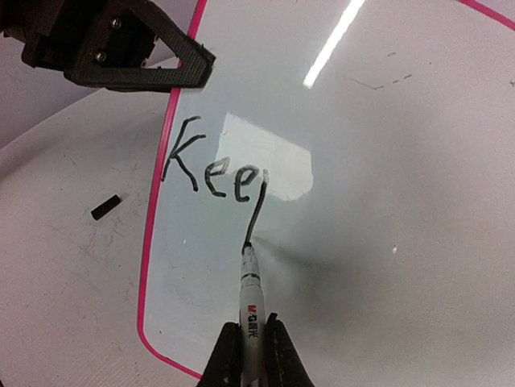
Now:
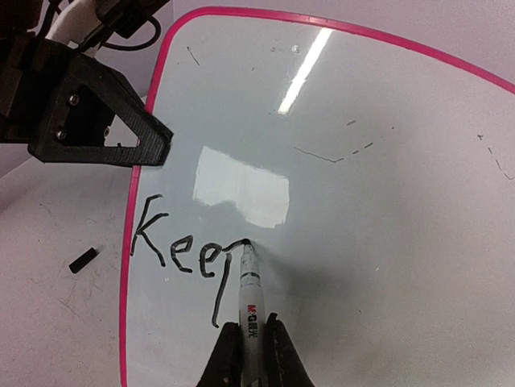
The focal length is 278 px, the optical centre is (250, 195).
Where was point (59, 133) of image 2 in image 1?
[98, 55]
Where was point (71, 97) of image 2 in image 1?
[113, 21]
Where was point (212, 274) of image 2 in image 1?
[247, 198]
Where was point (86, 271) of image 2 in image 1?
[108, 218]
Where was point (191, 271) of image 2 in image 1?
[224, 195]
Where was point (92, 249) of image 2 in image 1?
[115, 196]
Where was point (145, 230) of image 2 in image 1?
[179, 154]
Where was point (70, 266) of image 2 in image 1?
[92, 212]
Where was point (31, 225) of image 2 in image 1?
[54, 175]
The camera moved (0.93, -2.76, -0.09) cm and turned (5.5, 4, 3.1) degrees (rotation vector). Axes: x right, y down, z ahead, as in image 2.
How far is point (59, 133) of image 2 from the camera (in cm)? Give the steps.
In image 1: (98, 55)
Lens distortion: too large to triangulate
Estimated depth ≈ 13.0 cm
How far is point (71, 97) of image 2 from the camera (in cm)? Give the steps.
In image 1: (113, 21)
Lens distortion: too large to triangulate
Estimated depth ≈ 12.7 cm
